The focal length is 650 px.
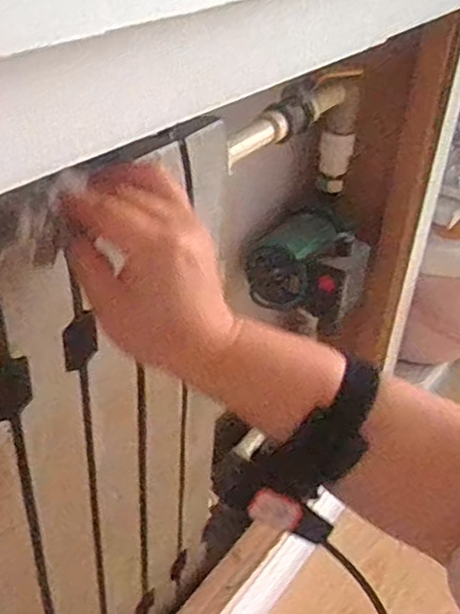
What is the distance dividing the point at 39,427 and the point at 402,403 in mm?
231

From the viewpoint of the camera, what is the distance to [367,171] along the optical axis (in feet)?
2.697

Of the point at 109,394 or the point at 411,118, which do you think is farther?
the point at 411,118

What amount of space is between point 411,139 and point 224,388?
20.73 inches

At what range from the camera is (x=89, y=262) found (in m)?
0.336

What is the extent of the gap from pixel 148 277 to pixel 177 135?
16.9 centimetres

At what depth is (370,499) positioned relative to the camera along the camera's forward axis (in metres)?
0.391

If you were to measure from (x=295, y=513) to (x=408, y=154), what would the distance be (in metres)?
0.531

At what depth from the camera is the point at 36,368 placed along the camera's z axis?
39.7 cm

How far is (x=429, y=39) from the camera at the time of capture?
696 millimetres

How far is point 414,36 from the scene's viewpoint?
697mm

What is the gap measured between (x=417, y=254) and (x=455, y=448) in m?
0.510

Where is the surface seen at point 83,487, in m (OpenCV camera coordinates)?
(-0.117, 0.144, 0.506)

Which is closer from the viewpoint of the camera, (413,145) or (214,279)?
(214,279)

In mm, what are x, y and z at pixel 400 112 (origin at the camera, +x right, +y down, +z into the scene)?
(193, -222, 758)

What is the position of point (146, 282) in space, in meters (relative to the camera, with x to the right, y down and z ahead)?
(-0.043, -0.012, 0.328)

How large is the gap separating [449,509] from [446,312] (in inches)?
26.33

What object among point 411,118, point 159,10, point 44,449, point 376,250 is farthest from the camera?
point 376,250

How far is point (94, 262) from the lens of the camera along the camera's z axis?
0.335m

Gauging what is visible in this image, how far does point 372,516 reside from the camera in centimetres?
39.1

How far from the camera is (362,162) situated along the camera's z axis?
823 mm

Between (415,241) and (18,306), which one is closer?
(18,306)

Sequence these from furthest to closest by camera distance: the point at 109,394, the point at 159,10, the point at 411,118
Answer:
the point at 411,118
the point at 109,394
the point at 159,10
